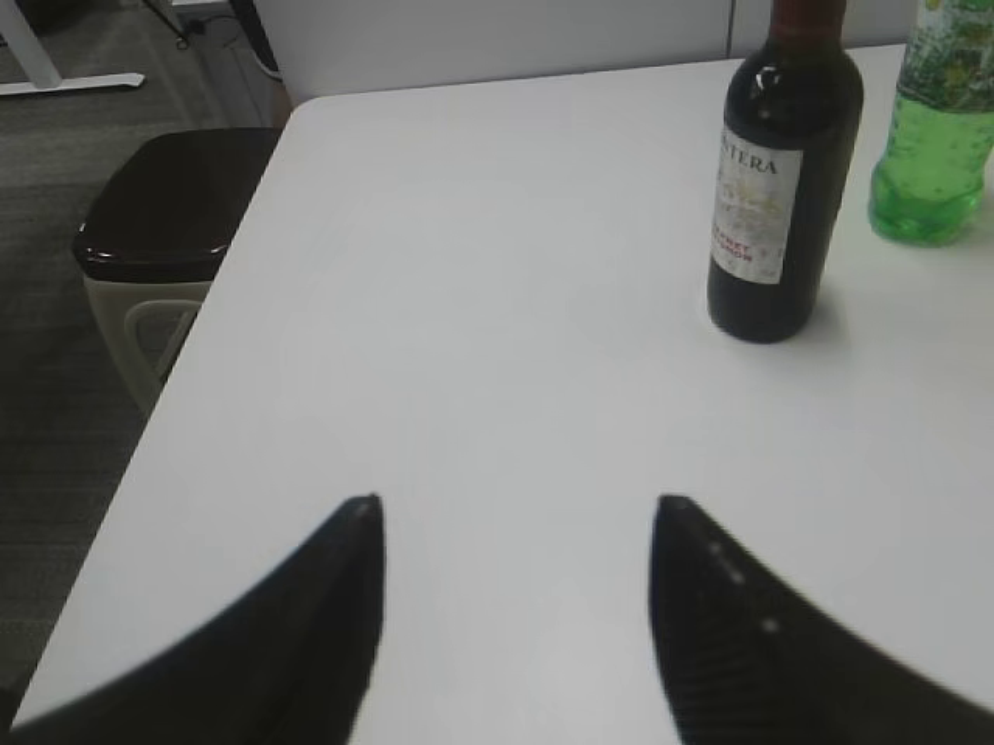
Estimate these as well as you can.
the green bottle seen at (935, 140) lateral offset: 25 cm right
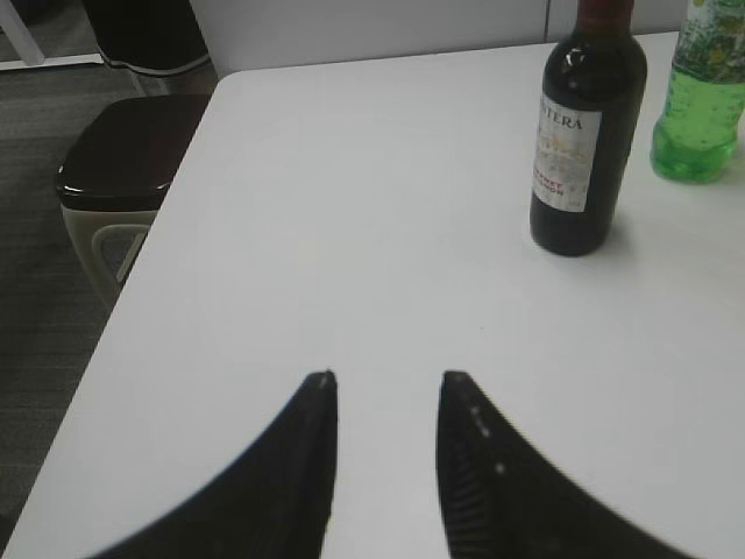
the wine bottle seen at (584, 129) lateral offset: 13 cm right
